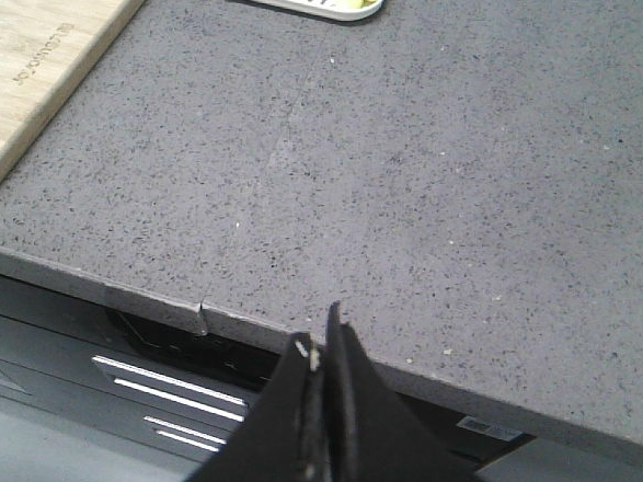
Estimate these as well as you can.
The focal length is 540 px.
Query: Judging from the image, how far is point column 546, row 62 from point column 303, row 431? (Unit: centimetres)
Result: 44.3
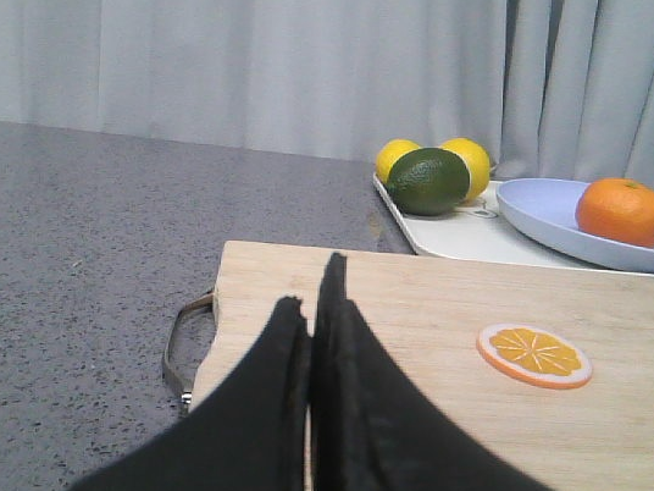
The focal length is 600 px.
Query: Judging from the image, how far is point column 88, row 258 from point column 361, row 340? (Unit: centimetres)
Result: 34.1
